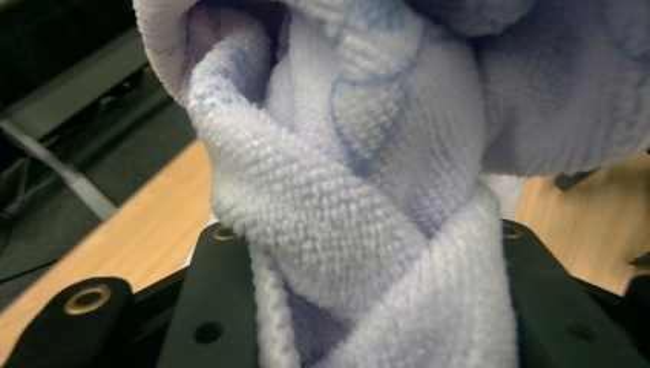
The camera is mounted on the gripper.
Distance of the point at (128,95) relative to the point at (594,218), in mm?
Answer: That's roughly 2157 millimetres.
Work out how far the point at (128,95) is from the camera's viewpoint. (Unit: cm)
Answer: It's roughly 188 centimetres from the lens.
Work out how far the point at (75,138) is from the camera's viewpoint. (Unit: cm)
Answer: 170 centimetres from the camera.
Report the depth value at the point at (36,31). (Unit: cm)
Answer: It's 119 centimetres away.
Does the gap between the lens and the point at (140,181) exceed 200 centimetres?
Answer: no
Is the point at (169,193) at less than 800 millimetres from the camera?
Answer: yes
